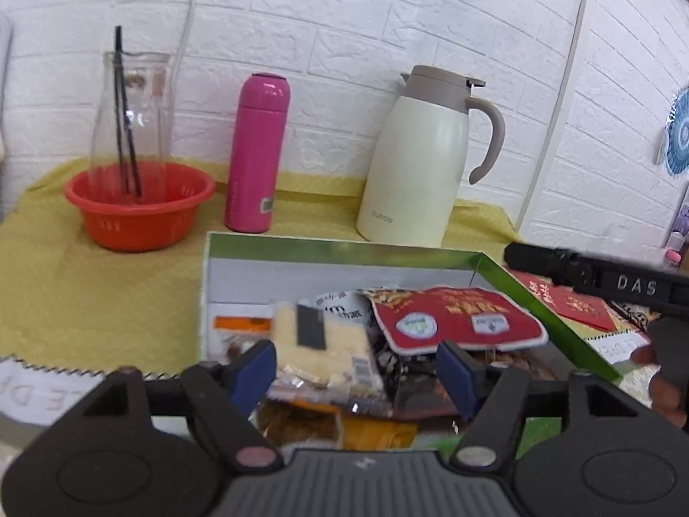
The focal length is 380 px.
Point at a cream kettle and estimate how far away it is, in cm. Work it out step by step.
Location: (422, 147)
Endpoints: (376, 143), (479, 179)
Size in the image = √((479 − 376)² + (179 − 143)²) = 109 px
Real size ≈ 14.8 cm
Distance from the camera = focal length × real size ÷ size in the image = 380 × 14.8 ÷ 109 = 51.6 cm
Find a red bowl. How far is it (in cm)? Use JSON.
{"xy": [128, 229], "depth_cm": 31.9}
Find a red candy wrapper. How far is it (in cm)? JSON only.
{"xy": [475, 317], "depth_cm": 26.5}
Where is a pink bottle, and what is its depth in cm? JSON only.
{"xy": [265, 92], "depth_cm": 39.4}
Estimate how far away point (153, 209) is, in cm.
31.5
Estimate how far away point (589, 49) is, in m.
0.601
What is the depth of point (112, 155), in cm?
32.0
